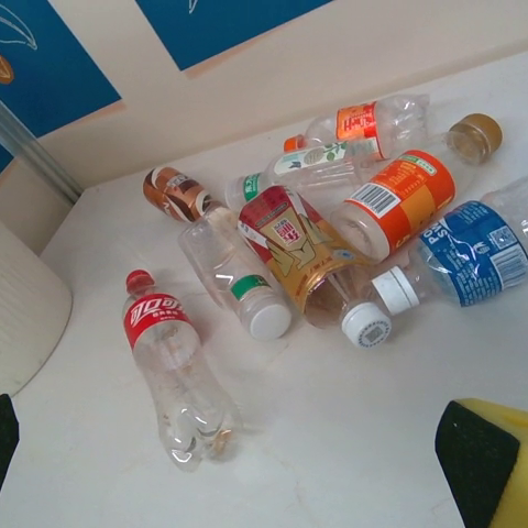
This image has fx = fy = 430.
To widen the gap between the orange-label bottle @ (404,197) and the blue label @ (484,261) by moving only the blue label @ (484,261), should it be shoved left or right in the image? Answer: Right
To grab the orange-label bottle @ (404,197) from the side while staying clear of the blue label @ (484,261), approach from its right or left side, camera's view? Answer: Left
